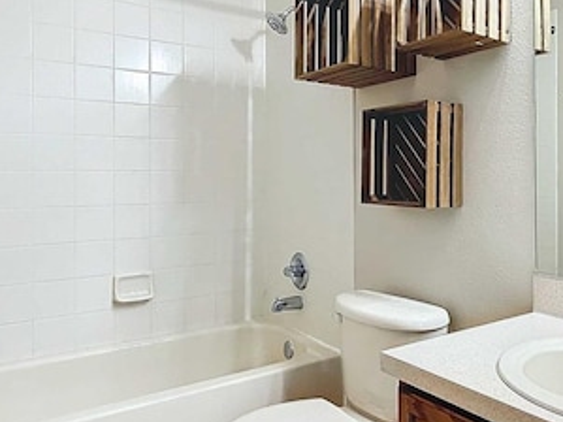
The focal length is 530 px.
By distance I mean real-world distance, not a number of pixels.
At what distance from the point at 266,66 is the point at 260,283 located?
1.10 meters

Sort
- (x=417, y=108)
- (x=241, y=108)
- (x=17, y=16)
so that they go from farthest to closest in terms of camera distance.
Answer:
(x=241, y=108)
(x=17, y=16)
(x=417, y=108)

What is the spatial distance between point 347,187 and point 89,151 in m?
1.12

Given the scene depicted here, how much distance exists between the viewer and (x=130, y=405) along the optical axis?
1882 mm

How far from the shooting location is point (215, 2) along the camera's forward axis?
8.85 ft

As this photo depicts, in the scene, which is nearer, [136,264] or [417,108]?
[417,108]

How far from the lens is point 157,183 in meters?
2.63

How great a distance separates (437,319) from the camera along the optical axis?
154 centimetres

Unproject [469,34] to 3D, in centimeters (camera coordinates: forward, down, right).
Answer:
(132, -47, 50)

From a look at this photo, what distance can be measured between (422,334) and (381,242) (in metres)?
0.49

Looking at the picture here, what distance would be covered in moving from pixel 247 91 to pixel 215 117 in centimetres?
22

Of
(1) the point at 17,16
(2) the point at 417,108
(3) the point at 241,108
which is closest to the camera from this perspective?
(2) the point at 417,108

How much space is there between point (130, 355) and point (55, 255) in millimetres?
526

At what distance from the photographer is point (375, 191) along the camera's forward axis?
1.79 meters

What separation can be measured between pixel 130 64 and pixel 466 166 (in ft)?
5.36

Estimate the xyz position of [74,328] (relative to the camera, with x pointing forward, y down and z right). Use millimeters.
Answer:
(2507, 485, -821)

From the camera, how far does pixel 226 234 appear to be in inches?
110

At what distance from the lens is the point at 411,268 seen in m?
1.80

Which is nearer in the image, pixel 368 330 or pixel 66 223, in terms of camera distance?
pixel 368 330

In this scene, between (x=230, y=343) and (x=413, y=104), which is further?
(x=230, y=343)

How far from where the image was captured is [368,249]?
2.01 metres

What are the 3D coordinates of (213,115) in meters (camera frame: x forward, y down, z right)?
(2.72, -0.47, -0.30)

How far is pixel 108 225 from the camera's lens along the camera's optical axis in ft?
8.36
